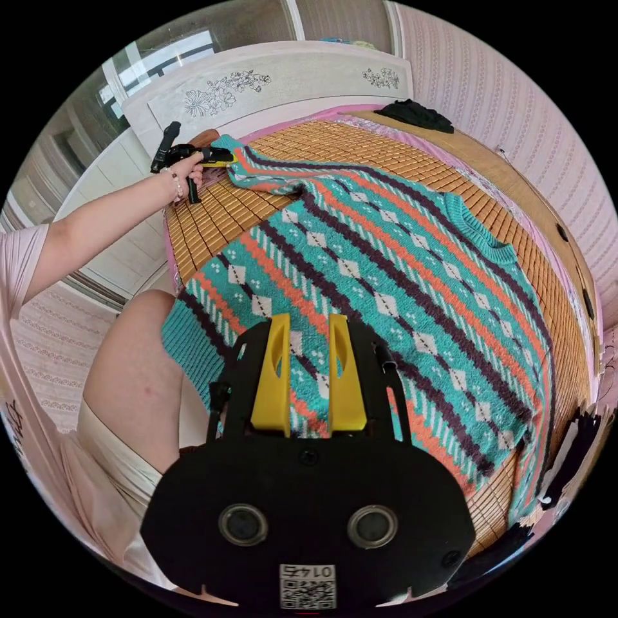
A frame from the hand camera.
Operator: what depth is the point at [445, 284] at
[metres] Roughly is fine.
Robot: 0.28 metres
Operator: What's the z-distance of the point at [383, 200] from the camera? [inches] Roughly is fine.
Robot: 14 inches
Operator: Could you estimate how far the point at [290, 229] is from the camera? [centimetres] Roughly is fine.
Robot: 34 centimetres
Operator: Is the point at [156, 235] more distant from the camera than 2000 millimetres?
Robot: no
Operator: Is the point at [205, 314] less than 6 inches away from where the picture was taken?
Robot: no
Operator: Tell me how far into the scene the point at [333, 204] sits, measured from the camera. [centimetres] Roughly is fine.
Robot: 35 centimetres
